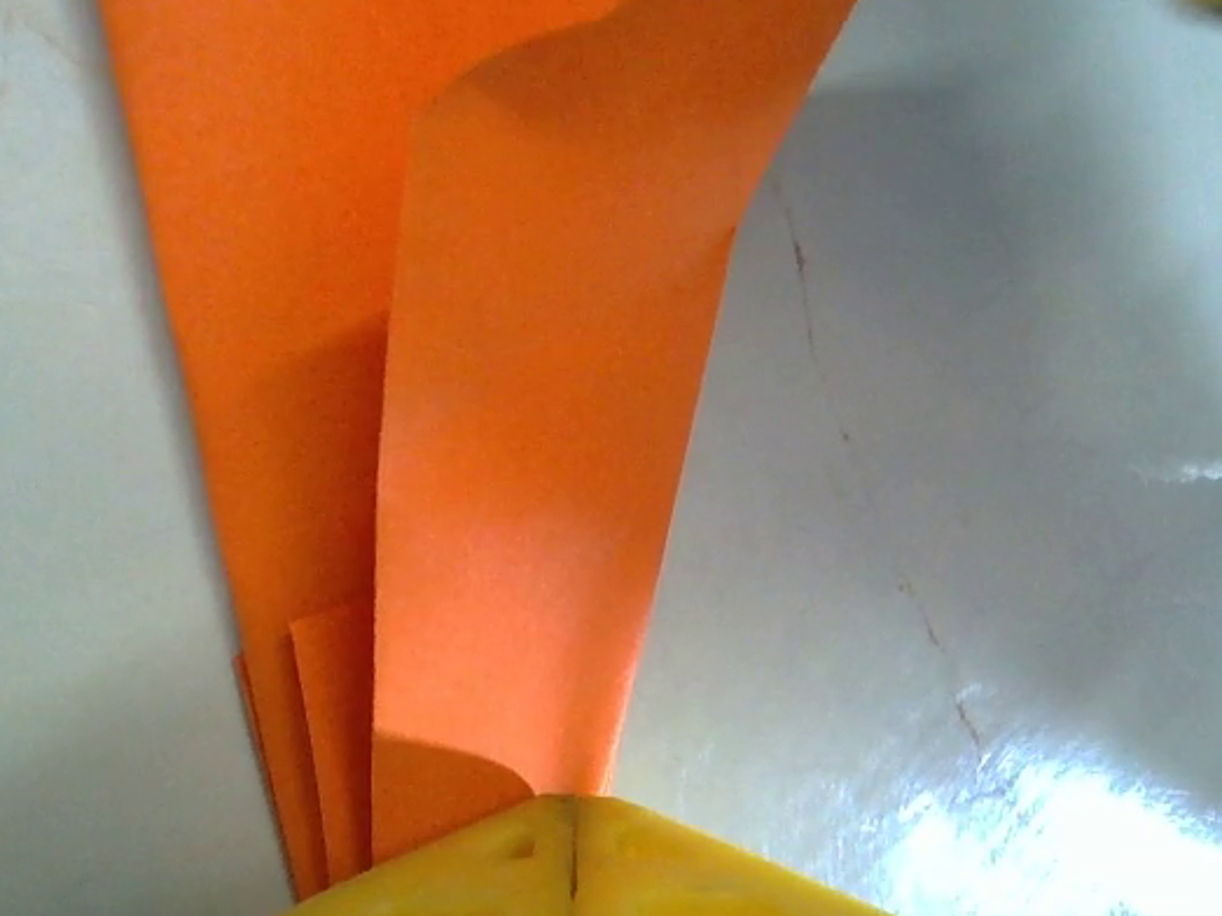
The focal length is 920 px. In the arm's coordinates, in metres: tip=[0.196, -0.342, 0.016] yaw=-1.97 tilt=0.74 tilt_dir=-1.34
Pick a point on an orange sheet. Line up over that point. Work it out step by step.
Orange sheet: pixel (550, 232)
Where the gripper would land: (557, 837)
Gap right in the picture: about -0.003 m
Gap up in the picture: about 0.062 m
Picture right, in the arm's axes = (cos(yaw), sin(yaw)) = (cos(-1.97), sin(-1.97)) = (-0.389, -0.921)
Picture up, in the arm's axes = (-sin(yaw), cos(yaw)) = (0.921, -0.389)
Move = gap right * picture right + gap up * picture up = -0.003 * (-0.389, -0.921) + 0.062 * (0.921, -0.389) = (0.058, -0.021) m
New position = tip + move = (0.196, -0.342) + (0.058, -0.021) = (0.254, -0.363) m
Length of the move = sqrt(0.058^2 + (-0.021)^2) = 0.062 m
Lined up before the move (within 0.02 m)? 0.062 >= 0.02, so no
